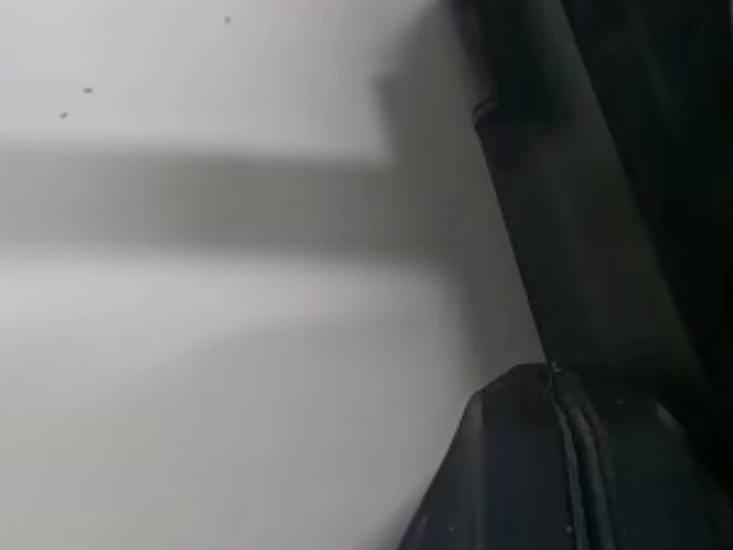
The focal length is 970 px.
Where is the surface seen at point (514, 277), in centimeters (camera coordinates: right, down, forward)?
(1.8, 0.0, 11.6)

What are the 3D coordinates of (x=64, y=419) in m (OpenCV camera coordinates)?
(-0.029, 0.014, 0.095)

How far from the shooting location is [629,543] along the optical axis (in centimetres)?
6.3

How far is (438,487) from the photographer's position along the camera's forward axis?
2.85 inches

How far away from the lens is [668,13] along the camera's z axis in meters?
0.104

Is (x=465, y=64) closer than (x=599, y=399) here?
No

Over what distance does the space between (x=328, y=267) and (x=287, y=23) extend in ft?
0.129

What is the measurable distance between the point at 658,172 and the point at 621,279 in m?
0.011

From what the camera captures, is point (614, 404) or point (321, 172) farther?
point (321, 172)

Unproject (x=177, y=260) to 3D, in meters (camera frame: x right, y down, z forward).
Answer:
(-0.020, -0.001, 0.107)

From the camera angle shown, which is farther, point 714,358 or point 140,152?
point 140,152

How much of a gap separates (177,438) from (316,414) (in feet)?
0.046

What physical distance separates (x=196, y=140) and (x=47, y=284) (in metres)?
0.025

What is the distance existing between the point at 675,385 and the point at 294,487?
3.8 cm

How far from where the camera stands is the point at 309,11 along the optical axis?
5.24 inches

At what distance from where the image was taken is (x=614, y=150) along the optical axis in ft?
0.316

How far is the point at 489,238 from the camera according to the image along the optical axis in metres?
0.118

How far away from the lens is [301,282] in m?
0.108

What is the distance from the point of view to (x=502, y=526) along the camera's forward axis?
0.212ft

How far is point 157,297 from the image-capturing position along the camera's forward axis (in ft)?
0.341

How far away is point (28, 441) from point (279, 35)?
0.063 meters
